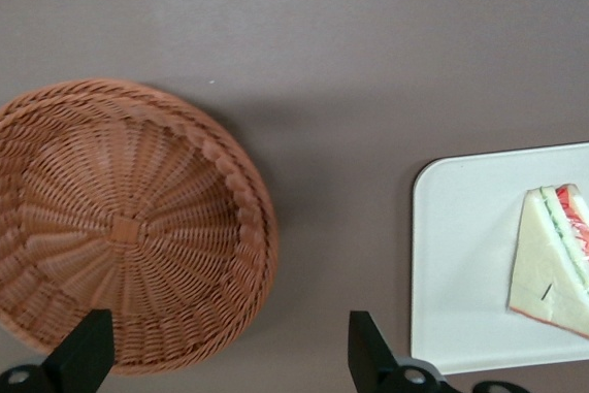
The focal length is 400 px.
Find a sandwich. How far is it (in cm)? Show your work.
Pixel: (550, 265)
Endpoints: (549, 187), (549, 323)
Size in the image = 323 - 187 = 136 px
Physical size: about 13.5 cm
Distance from the camera = focal length * physical size / size in the image = 400 * 13.5 / 136 = 39.7 cm
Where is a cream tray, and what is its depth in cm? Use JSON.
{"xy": [457, 244], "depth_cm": 42.7}
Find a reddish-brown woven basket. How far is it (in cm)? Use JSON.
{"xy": [116, 230], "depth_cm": 39.9}
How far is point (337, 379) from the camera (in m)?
0.48
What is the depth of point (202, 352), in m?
0.40
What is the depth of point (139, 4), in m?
0.35
